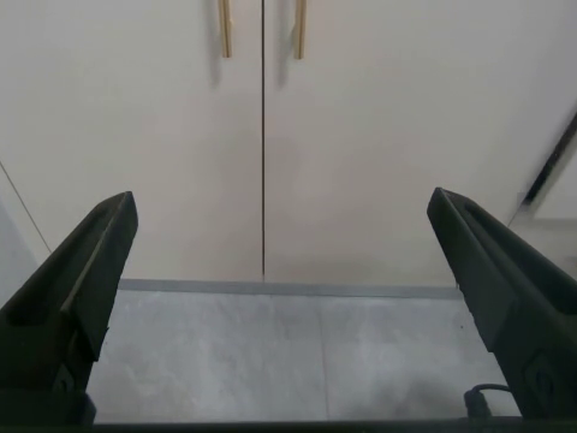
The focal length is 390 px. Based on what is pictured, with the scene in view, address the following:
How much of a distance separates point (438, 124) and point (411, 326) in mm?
467

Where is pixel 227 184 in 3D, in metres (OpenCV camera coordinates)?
(-0.091, -0.047, 0.578)

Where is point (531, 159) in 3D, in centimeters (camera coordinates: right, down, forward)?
(33.2, -7.8, 56.3)

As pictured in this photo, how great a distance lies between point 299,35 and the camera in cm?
42.7

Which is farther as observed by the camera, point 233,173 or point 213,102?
point 233,173

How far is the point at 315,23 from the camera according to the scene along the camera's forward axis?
426 mm

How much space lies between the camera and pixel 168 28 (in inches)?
16.62

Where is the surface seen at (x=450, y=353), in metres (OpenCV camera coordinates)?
(0.316, 0.269, 0.792)

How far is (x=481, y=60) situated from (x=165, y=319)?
70.6 cm

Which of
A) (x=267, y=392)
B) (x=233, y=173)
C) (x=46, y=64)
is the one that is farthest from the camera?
(x=267, y=392)

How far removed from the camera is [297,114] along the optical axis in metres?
0.502

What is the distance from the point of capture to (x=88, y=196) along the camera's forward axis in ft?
1.939

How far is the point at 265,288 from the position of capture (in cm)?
84.8

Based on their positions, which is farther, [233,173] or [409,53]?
[233,173]

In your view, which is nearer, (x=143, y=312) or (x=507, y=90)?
(x=507, y=90)

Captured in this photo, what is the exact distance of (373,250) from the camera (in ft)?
2.268

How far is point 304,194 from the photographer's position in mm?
595

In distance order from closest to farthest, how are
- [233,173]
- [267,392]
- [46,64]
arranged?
[46,64]
[233,173]
[267,392]

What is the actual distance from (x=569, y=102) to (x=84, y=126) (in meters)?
0.615

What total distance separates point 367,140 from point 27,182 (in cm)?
50.8

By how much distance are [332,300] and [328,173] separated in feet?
1.268

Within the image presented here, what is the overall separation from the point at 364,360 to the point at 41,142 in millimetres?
671

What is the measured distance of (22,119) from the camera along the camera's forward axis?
49.6 centimetres
